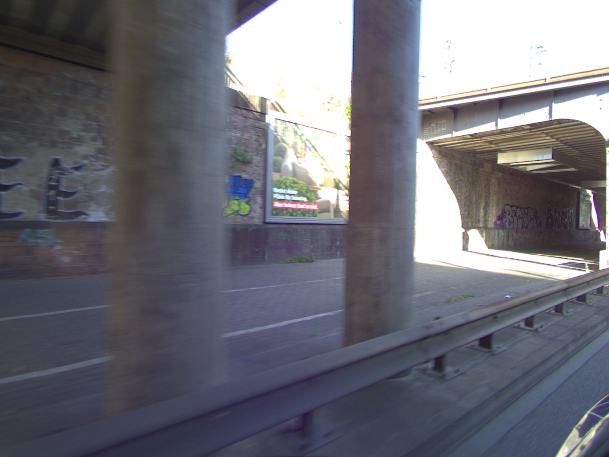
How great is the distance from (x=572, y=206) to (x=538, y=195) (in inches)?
296

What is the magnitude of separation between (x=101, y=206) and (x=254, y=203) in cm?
366

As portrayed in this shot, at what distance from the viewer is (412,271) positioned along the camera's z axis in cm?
962

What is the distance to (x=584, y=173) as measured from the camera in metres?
24.7

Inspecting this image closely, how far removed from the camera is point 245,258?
9.58 metres

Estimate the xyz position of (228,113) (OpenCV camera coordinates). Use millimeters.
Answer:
(-475, -690, 2338)

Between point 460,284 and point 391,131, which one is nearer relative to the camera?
point 391,131

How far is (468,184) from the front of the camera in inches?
696

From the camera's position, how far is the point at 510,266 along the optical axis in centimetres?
1142

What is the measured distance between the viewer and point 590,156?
1878 centimetres

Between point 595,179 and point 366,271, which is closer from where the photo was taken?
point 366,271

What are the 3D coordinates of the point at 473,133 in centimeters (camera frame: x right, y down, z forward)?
(629, -339, 1422)

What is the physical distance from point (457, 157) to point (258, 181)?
10.7 meters

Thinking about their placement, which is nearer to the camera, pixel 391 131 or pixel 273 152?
pixel 391 131

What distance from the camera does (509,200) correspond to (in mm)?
20946

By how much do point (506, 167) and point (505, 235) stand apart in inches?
139

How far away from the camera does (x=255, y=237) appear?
978 cm

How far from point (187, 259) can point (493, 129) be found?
11.5m

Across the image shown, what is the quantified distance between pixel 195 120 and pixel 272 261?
8.33m

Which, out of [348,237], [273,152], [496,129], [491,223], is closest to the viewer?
[348,237]

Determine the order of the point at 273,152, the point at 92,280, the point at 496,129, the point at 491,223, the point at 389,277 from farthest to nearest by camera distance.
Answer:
the point at 491,223 → the point at 496,129 → the point at 273,152 → the point at 389,277 → the point at 92,280

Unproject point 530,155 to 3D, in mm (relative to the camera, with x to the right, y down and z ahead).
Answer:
(8871, -2777, 15053)

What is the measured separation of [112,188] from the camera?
758 centimetres
